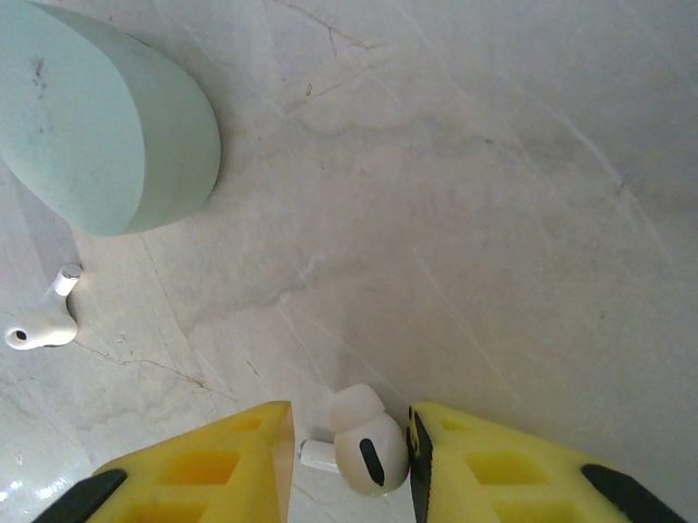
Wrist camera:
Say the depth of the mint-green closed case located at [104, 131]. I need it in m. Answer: ~0.080 meters
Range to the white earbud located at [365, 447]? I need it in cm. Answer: ~8.4 centimeters
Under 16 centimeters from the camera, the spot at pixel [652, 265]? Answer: Yes
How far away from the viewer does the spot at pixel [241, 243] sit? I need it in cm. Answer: ~10.5 centimeters
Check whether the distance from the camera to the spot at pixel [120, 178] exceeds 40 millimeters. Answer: Yes
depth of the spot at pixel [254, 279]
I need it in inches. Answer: ~4.1 inches
